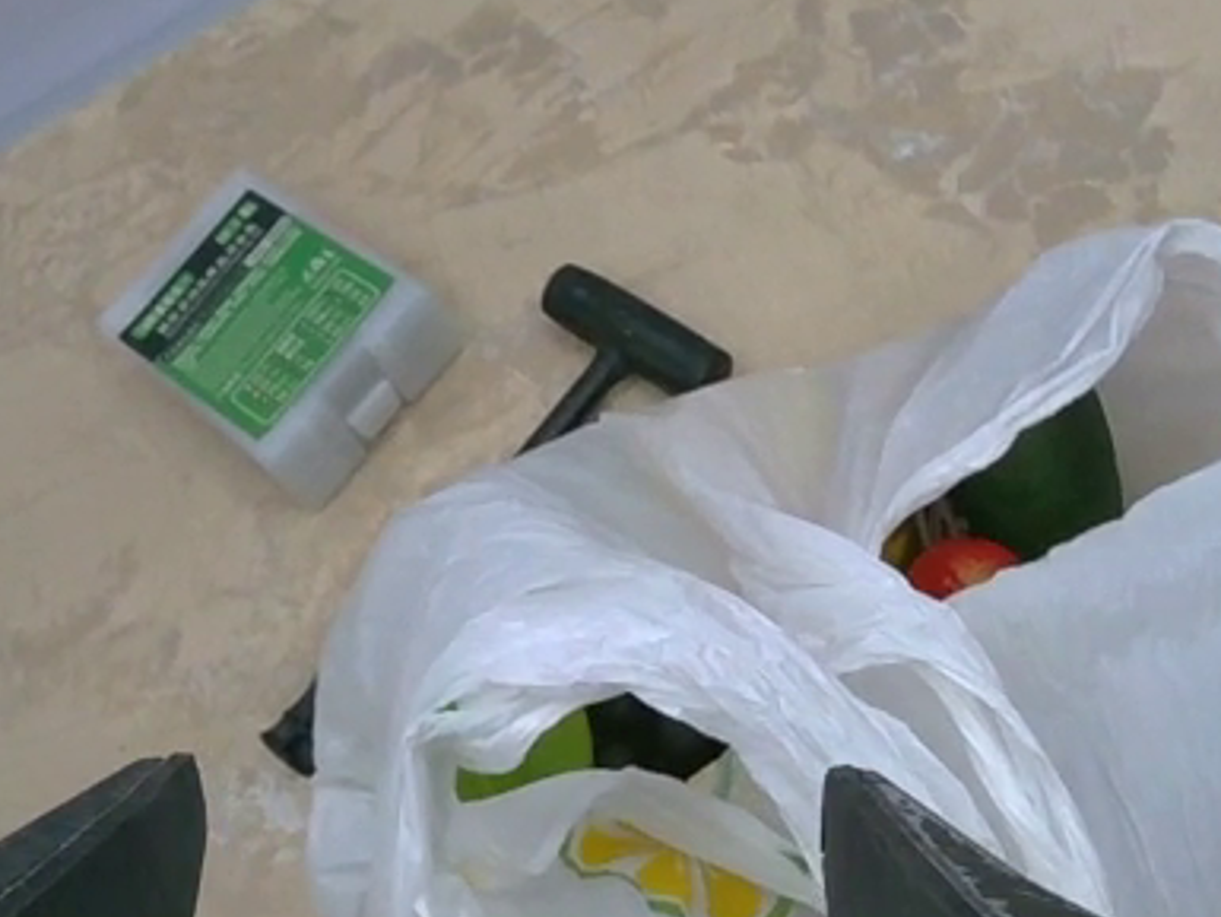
Prompt: open gripper how much for the green box? Measure in inches. Round it. Reply in plain English.
Response: roughly 4 in

Prompt: Distance from camera: which is greater, the dark green fruit or the bag? Reply in plain English.
Response: My answer is the dark green fruit.

